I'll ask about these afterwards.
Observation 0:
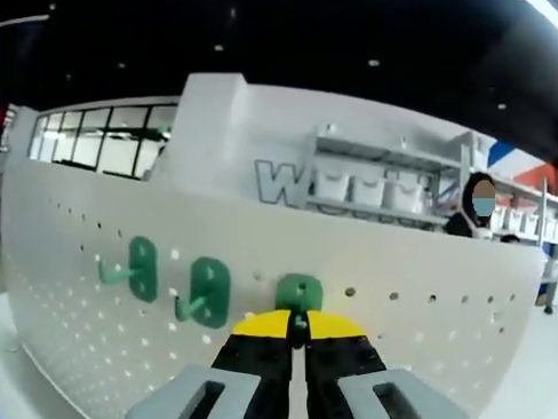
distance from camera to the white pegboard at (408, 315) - 0.12 metres
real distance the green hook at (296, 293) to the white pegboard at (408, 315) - 0.07 metres
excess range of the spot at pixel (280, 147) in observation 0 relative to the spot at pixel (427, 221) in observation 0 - 0.65 metres
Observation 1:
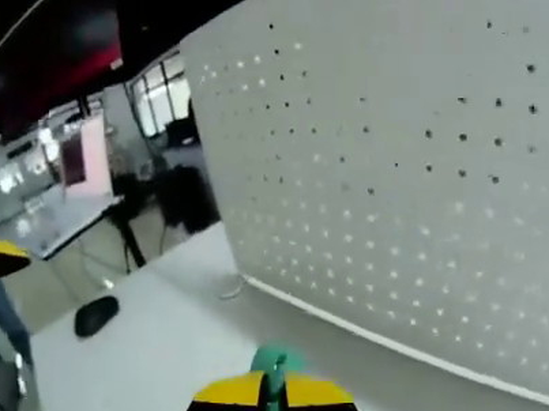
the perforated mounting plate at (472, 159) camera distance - 0.16 metres
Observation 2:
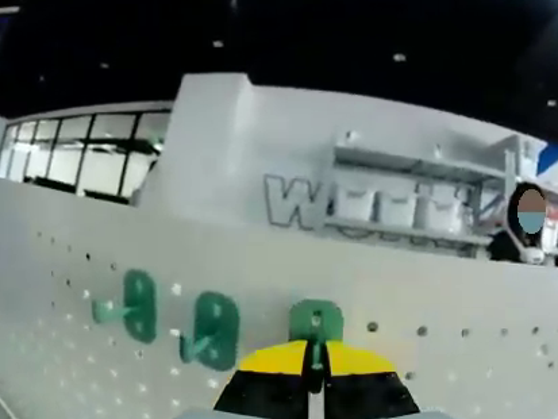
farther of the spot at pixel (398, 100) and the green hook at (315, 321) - the spot at pixel (398, 100)
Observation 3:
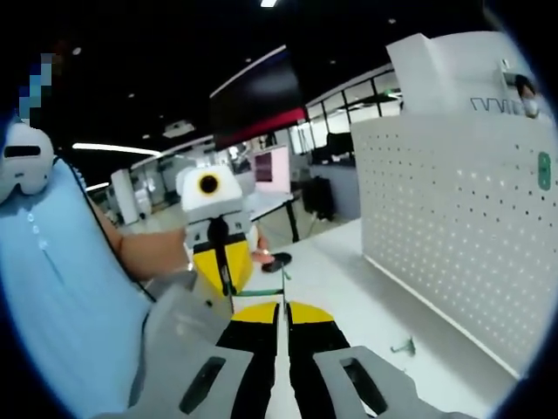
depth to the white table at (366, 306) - 0.34 metres
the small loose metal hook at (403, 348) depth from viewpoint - 0.21 metres
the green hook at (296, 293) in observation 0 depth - 0.12 metres
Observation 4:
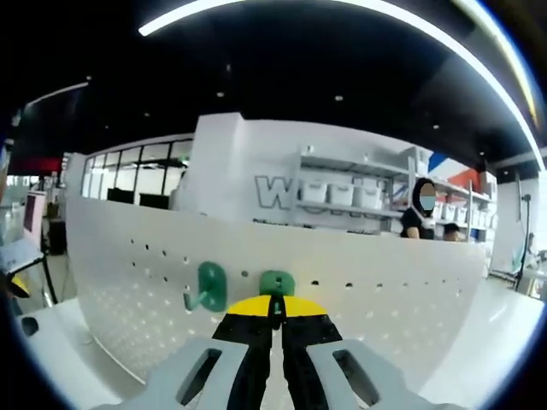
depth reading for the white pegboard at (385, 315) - 0.11 metres
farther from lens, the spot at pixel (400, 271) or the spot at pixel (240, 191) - the spot at pixel (240, 191)
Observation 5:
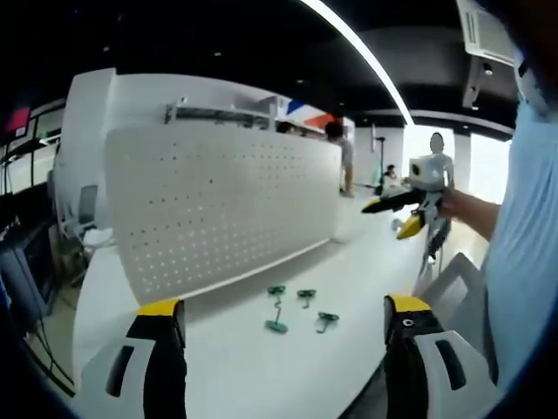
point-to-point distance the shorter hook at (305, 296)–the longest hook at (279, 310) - 0.08 metres
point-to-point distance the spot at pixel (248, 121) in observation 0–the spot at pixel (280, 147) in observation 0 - 0.51 metres
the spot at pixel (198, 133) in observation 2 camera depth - 2.63 metres
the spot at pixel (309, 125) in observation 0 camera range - 2.55 metres
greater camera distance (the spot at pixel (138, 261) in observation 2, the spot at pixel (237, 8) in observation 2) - the spot at pixel (237, 8) in observation 2
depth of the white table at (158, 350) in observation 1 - 0.33 metres
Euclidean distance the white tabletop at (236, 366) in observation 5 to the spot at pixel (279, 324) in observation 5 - 0.12 metres
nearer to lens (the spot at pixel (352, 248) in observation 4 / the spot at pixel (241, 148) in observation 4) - the spot at pixel (352, 248) in observation 4
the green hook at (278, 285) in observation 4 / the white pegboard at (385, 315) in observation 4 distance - 0.10 metres
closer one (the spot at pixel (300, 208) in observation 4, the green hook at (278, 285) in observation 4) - the green hook at (278, 285) in observation 4
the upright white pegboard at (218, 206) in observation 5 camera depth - 0.38 metres
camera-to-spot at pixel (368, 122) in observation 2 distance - 2.55 metres
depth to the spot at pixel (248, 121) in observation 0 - 2.65 metres
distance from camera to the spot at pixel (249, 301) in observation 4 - 0.10 metres
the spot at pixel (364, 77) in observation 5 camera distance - 2.63 metres
